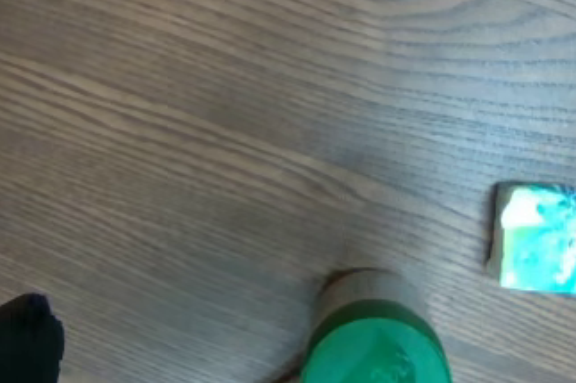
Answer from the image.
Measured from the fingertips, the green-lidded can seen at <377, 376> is 16.1 cm away.
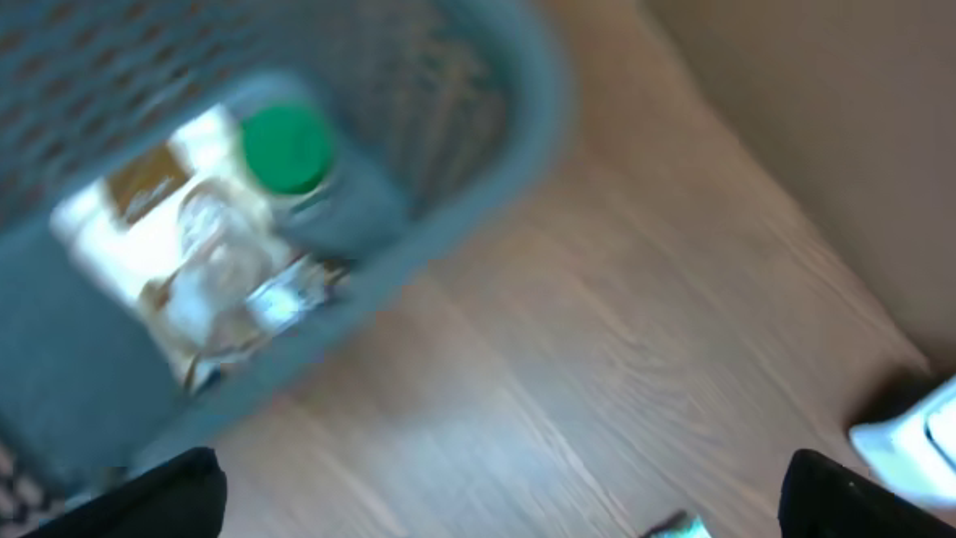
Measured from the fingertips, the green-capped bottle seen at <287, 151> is 34.9 cm away.
